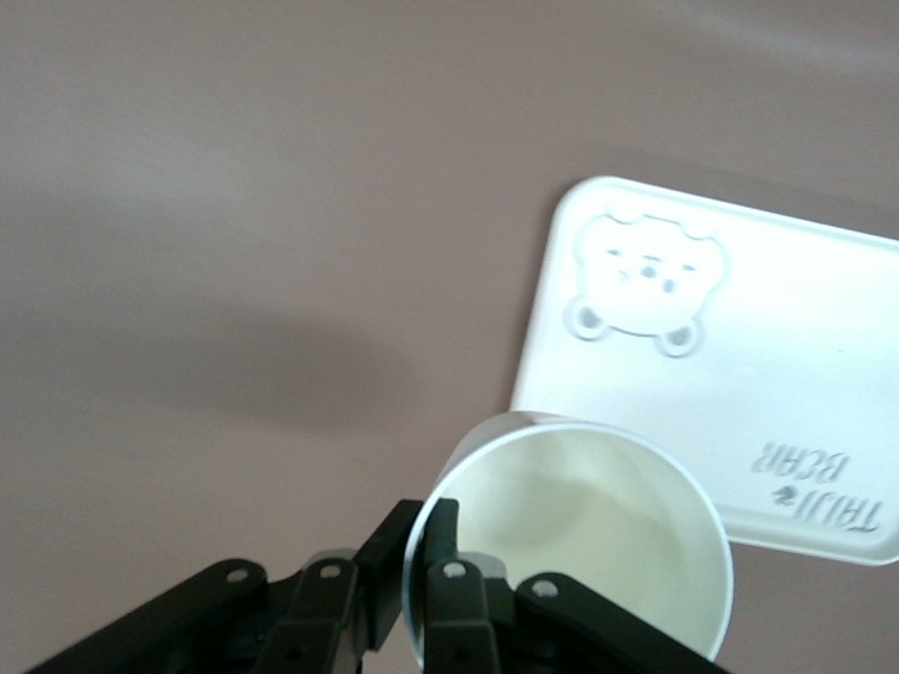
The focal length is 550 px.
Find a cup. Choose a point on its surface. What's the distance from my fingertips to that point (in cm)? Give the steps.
Where the fingertips would meet: pixel (419, 548), depth: about 16.4 cm
Cup: pixel (582, 499), depth: about 19.7 cm
Forward = object depth - fingertip depth = 19.7 - 16.4 = 3.3 cm
Right of the fingertips: about 5.7 cm
Down from the fingertips: about -0.6 cm
Distance = sqrt(forward^2 + right^2 + down^2) = sqrt(3.3^2 + 5.7^2 + (-0.6)^2) = 6.6 cm
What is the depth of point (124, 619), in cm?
10.1
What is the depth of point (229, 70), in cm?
32.8
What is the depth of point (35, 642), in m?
0.38
